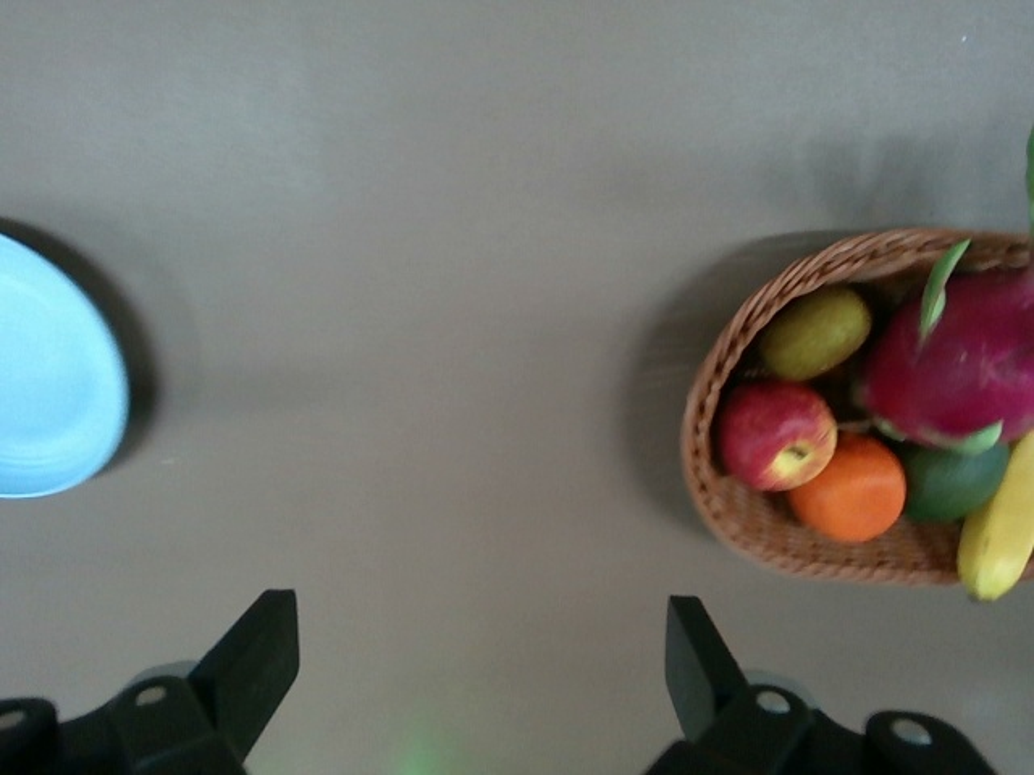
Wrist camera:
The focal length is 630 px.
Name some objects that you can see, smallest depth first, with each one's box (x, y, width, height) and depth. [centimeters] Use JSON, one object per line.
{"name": "purple dragon fruit", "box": [860, 241, 174, 213], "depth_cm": 33.9}
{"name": "red apple", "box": [717, 379, 120, 112], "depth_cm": 38.2}
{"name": "orange fruit", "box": [787, 433, 119, 109], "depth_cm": 40.0}
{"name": "green avocado", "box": [900, 442, 110, 80], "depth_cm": 40.7}
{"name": "yellow banana", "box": [956, 433, 78, 168], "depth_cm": 41.5}
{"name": "blue plate", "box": [0, 236, 129, 261], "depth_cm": 44.2}
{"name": "brown wicker basket", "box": [682, 229, 347, 355], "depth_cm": 44.5}

